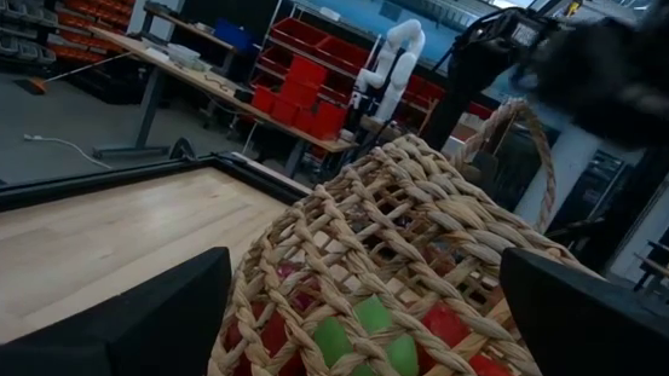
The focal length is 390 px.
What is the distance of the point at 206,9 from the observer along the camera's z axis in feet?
13.79

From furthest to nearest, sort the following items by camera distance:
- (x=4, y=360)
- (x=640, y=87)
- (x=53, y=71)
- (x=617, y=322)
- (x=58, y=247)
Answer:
(x=53, y=71) > (x=58, y=247) > (x=640, y=87) > (x=617, y=322) > (x=4, y=360)

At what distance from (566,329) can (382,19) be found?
15.782 ft

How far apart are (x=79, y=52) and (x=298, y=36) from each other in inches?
80.84

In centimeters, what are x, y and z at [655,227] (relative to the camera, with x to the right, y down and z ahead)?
(335.2, 41.7, 401.6)

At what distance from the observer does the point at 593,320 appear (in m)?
0.07

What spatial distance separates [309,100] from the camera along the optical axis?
7.430ft

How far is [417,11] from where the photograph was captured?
14.723ft

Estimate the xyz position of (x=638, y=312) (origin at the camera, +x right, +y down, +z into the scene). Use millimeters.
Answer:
(53, 22, 66)

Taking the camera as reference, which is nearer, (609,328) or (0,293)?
(609,328)

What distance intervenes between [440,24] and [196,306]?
16.191 feet

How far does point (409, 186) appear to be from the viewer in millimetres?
192

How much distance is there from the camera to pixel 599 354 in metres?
0.07

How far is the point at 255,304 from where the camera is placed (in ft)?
0.62

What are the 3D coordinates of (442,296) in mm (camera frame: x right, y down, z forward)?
(42, 43, 153)

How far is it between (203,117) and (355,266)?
173.81 inches

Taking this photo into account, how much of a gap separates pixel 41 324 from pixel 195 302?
0.975 ft

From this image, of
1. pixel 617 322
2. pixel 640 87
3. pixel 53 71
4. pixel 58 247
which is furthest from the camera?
pixel 53 71

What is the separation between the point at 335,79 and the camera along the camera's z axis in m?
3.82

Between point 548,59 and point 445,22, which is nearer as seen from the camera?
point 548,59

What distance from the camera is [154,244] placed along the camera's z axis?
0.44 meters

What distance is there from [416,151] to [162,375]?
0.592 feet
